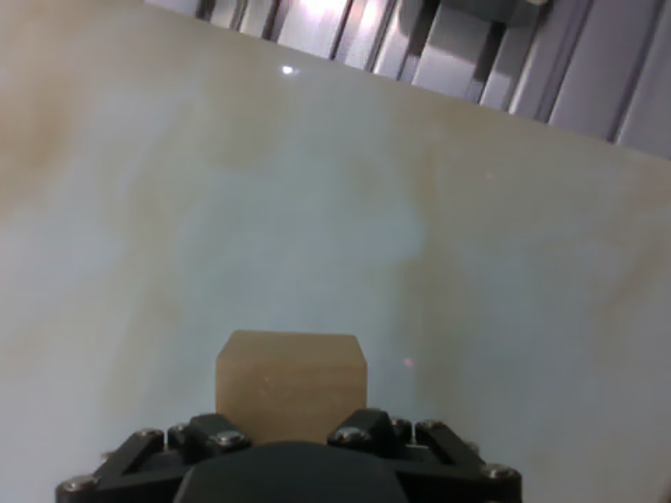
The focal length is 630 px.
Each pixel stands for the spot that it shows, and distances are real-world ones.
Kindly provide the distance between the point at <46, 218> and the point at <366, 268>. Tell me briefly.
Close to 18.8 cm.
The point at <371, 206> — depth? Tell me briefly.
36.3 cm.
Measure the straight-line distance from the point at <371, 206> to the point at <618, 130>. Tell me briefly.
Estimated: 14.4 cm.
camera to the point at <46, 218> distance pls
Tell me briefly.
Around 35.9 cm.
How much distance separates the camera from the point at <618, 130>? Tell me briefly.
The point at <618, 130> sits about 36.5 cm away.
